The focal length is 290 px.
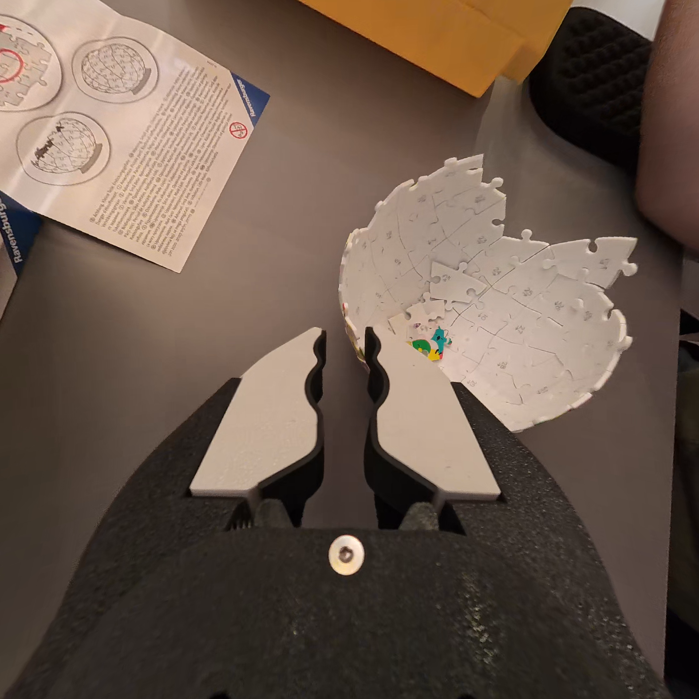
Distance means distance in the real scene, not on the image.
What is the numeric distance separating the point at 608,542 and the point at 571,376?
0.645 feet

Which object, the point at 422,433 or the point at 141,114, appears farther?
the point at 141,114

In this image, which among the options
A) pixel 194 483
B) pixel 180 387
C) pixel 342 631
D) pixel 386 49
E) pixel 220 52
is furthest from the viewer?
pixel 386 49

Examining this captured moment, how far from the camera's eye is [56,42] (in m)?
0.18

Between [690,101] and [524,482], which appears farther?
[690,101]

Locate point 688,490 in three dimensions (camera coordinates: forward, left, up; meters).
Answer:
(0.316, -0.365, -0.152)

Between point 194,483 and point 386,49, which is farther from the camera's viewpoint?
point 386,49

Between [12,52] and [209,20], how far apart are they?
12.3 cm

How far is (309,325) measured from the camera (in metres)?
0.20

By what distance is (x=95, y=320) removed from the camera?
0.573 feet

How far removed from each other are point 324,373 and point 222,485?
0.14m

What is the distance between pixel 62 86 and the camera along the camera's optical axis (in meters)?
0.18

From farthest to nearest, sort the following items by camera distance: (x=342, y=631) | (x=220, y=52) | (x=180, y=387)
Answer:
(x=220, y=52)
(x=180, y=387)
(x=342, y=631)

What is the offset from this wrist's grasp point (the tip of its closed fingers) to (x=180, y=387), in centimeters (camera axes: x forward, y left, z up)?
(3.6, 10.3, -3.2)

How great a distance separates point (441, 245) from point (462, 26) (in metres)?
0.16

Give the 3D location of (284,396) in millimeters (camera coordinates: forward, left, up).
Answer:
(87, 19, -14)

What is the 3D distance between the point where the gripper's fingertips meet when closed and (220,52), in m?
0.23

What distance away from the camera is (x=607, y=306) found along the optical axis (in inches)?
5.50

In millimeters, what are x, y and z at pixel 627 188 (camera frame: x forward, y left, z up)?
(280, -265, 154)

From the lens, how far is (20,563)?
6.09 inches

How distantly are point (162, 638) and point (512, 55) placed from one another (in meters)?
0.34

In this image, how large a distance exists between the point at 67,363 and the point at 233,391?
0.15 meters

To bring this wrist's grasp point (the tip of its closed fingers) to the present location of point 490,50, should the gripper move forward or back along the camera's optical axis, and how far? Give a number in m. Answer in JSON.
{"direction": "forward", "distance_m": 0.070}

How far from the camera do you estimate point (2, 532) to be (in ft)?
0.51

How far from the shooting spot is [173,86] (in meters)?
0.20

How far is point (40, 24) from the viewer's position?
0.18 metres

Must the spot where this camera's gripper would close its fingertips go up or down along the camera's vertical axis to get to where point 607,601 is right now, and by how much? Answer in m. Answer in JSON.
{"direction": "down", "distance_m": 0.050}
